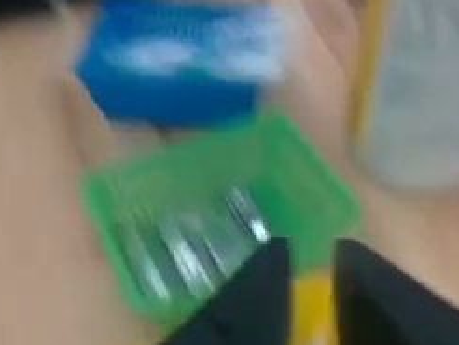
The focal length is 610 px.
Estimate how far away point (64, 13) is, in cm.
61.8
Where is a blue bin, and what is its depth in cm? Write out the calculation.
Pixel: (122, 88)
Endpoints: (80, 51), (281, 72)
Span in the image = sqrt((281 - 80)**2 + (72 - 51)**2) = 202 px
Actual span ~ 16.6 cm
Distance from the camera = focal length * actual span / span in the image = 610 * 16.6 / 202 = 50.1 cm
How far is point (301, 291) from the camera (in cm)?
34.1
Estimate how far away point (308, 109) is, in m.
0.53
